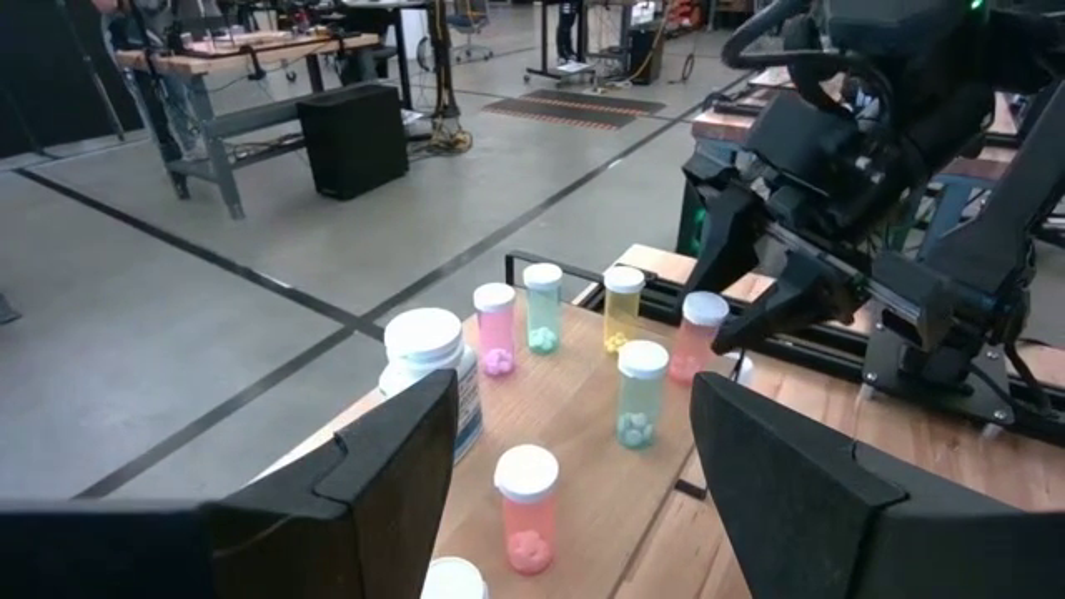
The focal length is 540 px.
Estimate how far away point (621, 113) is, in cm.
469.7
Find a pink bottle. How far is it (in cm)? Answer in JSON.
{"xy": [704, 305], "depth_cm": 33.8}
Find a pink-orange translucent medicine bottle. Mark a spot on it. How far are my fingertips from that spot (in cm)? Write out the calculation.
Where the fingertips would meet: pixel (585, 398), depth: about 11.0 cm
Pink-orange translucent medicine bottle: pixel (526, 466), depth: about 22.8 cm
Ahead = object depth - fingertip depth = 22.8 - 11.0 = 11.8 cm
Right of the fingertips: about -1.4 cm
Down from the fingertips: about 5.0 cm
Total distance = sqrt(ahead^2 + right^2 + down^2) = sqrt(11.8^2 + (-1.4)^2 + 5.0^2) = 12.9 cm
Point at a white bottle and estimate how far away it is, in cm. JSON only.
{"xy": [426, 348], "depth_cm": 26.3}
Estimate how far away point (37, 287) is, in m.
2.391
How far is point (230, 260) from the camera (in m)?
2.603
